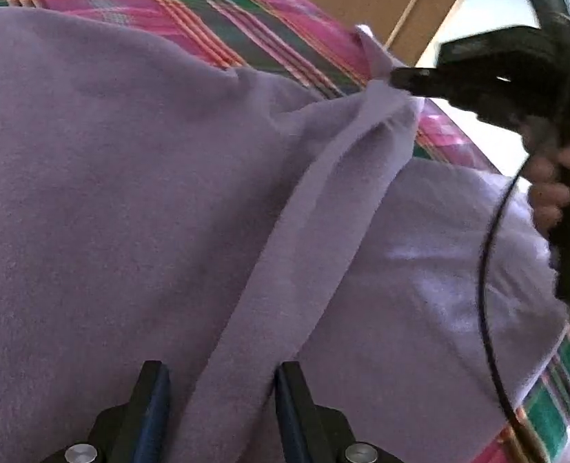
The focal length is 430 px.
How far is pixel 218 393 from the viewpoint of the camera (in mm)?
112

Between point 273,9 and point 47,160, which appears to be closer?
point 47,160

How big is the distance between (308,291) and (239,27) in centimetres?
29.3

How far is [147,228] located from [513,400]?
186mm

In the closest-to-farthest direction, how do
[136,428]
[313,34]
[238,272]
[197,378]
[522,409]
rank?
[136,428]
[197,378]
[238,272]
[522,409]
[313,34]

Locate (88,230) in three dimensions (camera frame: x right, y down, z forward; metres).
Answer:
(-0.064, -0.001, 0.128)

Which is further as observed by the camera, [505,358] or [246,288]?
[505,358]

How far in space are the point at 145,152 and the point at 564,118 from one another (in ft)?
0.70

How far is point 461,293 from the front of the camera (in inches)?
8.08

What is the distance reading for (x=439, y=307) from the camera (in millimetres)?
190

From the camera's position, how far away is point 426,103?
42.7 cm

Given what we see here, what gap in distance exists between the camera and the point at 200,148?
171mm

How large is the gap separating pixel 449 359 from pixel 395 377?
34mm

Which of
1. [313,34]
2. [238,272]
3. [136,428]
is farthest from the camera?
[313,34]

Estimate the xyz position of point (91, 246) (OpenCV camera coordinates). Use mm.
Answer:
(-62, 4, 126)

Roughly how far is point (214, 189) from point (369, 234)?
0.08 metres

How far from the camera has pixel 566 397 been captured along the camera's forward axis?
0.21 m

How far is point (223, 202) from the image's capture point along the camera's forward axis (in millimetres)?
161

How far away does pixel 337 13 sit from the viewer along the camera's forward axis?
1.56 meters

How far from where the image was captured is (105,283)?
0.399ft

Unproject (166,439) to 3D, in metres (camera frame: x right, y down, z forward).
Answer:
(-0.030, 0.055, 0.100)

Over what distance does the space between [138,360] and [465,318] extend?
155mm

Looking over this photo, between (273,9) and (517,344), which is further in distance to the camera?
(273,9)
